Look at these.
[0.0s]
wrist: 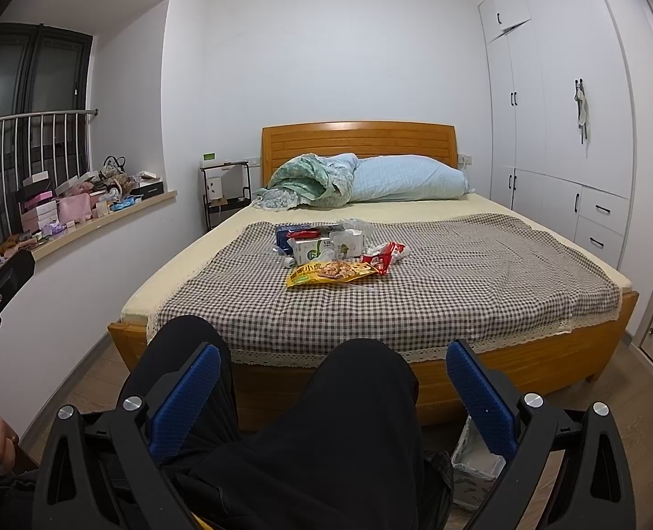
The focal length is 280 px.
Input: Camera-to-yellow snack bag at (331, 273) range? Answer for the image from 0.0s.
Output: 0.68 m.
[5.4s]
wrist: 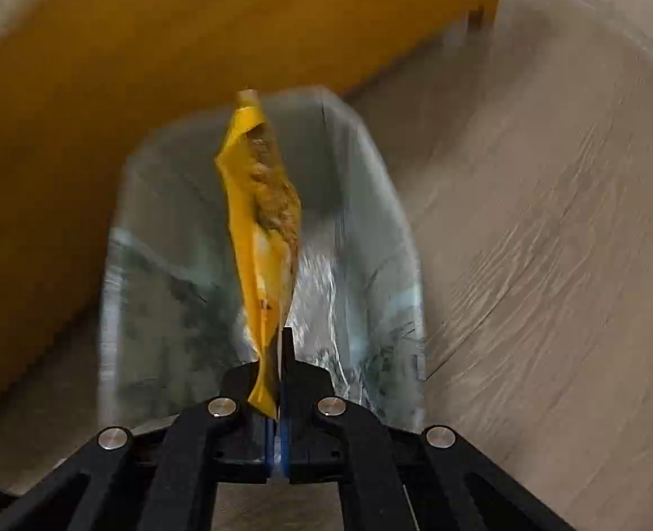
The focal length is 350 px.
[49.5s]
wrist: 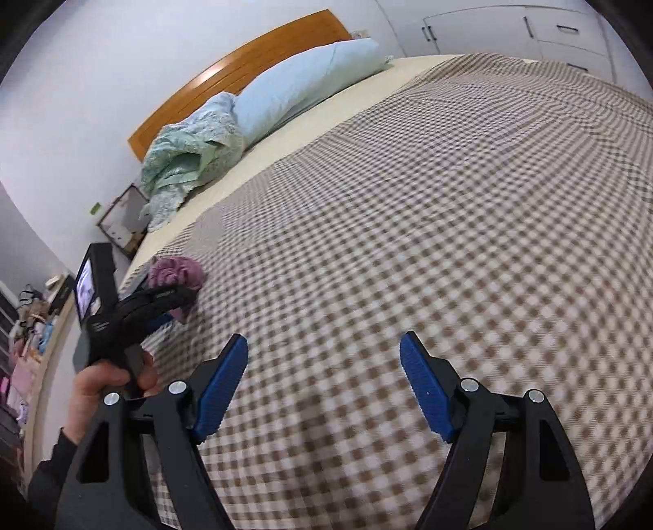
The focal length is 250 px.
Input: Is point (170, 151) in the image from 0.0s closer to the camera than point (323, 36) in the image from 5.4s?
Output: No.
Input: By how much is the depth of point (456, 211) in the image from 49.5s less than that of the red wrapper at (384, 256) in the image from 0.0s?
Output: 0.52 m.
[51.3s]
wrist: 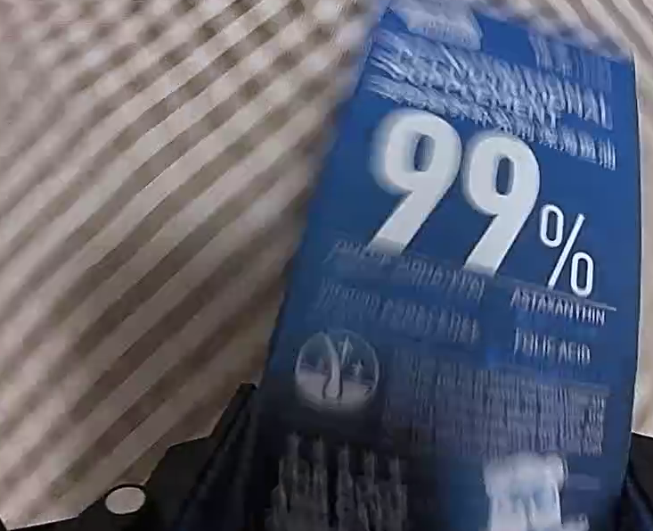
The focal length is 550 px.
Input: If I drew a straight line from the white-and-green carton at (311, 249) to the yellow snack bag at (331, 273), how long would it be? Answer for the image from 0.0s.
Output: 0.16 m.
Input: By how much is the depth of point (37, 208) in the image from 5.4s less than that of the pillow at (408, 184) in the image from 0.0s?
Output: 1.48 m.
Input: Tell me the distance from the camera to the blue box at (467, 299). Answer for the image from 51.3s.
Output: 0.11 m.
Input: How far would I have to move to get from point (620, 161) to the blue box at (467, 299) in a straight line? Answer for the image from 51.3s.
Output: 0.05 m.
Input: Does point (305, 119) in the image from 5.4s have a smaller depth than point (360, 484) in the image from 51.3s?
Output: No.
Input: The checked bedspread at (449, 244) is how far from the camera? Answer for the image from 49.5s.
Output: 0.19 m.
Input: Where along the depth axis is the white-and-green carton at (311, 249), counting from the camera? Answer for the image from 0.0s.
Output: 0.81 m.
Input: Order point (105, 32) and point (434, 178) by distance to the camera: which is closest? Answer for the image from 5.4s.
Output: Point (105, 32).
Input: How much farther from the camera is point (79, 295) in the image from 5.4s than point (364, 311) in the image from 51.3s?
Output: 0.26 m.
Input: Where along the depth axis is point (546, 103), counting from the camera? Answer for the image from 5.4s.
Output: 0.48 m.
